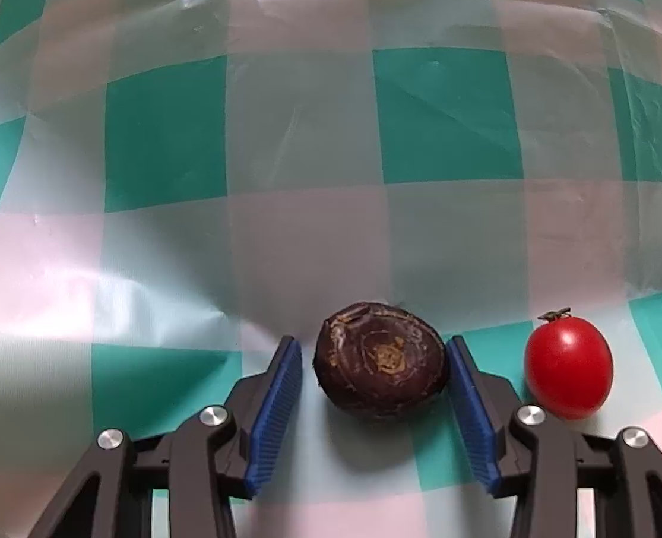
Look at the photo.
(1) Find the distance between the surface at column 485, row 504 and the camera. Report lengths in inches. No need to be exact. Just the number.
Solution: 4
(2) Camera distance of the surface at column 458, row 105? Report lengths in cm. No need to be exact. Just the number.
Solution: 13
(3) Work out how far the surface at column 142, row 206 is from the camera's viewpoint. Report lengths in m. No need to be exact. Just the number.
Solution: 0.13
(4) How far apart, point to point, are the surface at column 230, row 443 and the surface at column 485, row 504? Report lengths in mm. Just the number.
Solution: 79
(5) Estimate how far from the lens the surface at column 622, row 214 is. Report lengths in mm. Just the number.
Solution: 127
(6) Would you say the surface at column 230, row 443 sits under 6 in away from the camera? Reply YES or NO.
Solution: YES
